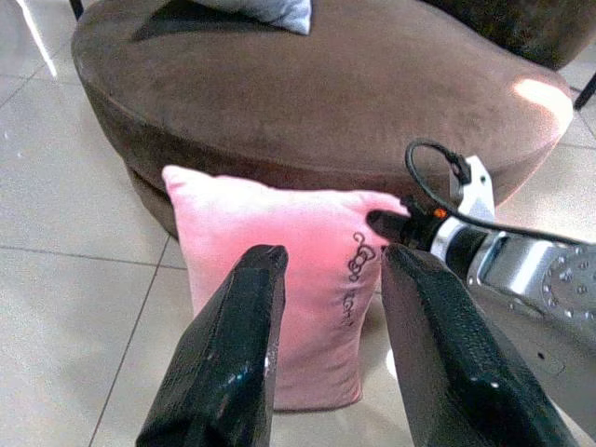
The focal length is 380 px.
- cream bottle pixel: No cream bottle visible
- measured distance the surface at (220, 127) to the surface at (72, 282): 48 centimetres
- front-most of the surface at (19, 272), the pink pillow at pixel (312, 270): The pink pillow at pixel (312, 270)
